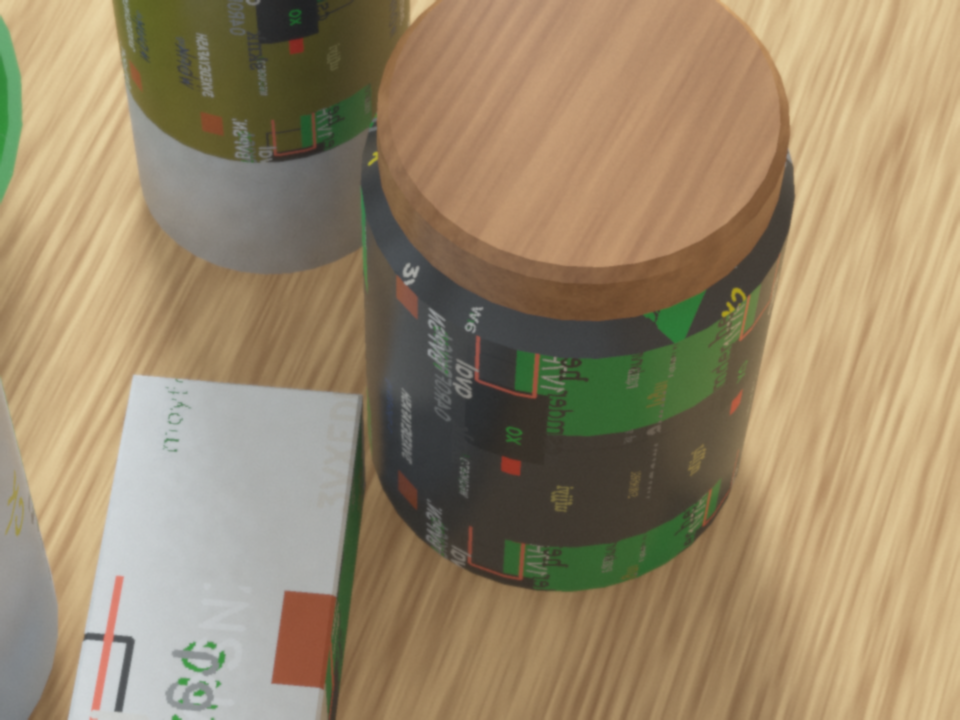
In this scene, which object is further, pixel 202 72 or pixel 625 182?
pixel 202 72

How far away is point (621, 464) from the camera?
1.522 feet

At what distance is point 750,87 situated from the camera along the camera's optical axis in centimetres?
43.8

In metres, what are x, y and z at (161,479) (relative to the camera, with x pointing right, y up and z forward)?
(-0.060, -0.022, 0.480)

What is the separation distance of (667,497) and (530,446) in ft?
0.12

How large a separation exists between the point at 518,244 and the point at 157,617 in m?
0.10

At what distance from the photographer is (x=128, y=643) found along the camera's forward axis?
46.2 centimetres

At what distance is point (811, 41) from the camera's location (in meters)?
0.59

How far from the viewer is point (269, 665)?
18.12 inches

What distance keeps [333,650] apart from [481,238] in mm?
95

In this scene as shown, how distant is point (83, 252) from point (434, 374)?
0.421 feet

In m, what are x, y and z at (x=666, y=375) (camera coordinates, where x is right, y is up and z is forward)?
(0.032, -0.003, 0.442)

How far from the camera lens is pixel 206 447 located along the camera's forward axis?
0.48 metres

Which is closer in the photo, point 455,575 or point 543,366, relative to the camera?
point 543,366

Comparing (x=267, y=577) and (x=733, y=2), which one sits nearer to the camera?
(x=267, y=577)

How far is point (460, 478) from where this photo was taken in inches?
18.81

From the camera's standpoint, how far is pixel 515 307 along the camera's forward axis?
1.404ft
